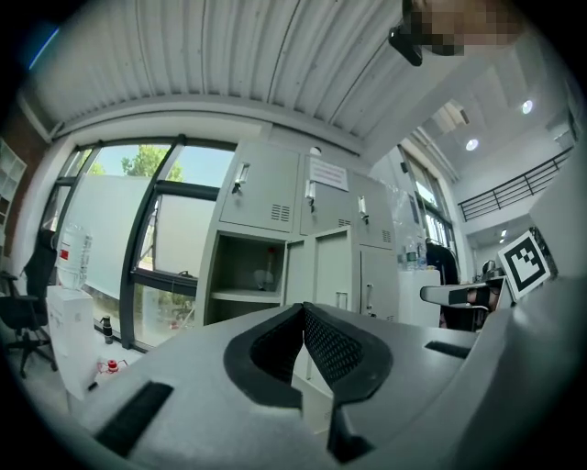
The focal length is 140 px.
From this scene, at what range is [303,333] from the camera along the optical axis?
98 millimetres

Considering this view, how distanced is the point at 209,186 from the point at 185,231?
47.5cm

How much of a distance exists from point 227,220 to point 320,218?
35.3cm

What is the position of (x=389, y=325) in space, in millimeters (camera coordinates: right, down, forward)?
(58, 56, 67)

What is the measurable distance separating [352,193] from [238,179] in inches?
21.33

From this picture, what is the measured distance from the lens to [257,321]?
0.268 feet

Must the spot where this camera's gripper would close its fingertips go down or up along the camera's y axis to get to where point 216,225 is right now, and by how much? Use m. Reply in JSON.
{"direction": "up", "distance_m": 0.085}

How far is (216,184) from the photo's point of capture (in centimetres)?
125.0

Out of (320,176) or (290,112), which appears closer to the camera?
(320,176)

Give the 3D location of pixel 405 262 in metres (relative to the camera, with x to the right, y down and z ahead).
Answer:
(0.702, 0.180, 0.743)

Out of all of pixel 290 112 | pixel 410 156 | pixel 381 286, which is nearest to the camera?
pixel 381 286

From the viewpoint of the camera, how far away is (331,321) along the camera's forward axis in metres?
0.08

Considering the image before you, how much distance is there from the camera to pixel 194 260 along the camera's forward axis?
108.5 cm

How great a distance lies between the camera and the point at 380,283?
0.57 meters

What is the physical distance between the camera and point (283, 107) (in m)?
1.18

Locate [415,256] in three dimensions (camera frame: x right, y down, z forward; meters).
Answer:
(0.740, 0.135, 0.703)

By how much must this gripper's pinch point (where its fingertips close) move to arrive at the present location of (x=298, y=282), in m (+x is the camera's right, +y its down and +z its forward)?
(-0.001, 0.092, 0.300)

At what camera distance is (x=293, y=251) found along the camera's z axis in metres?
0.47

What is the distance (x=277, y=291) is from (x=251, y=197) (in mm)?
434

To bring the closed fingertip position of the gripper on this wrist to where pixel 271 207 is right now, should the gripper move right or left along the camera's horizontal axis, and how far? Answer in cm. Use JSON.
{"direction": "left", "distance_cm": 9.8}

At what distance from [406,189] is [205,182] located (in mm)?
2741

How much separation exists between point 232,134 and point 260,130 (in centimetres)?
34.9

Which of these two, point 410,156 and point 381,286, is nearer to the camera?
point 381,286

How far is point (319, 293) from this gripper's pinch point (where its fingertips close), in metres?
0.24

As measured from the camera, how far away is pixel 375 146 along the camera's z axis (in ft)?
4.29

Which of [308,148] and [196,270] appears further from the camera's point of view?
[308,148]

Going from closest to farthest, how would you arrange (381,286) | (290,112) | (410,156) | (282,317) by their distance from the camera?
(282,317), (381,286), (290,112), (410,156)
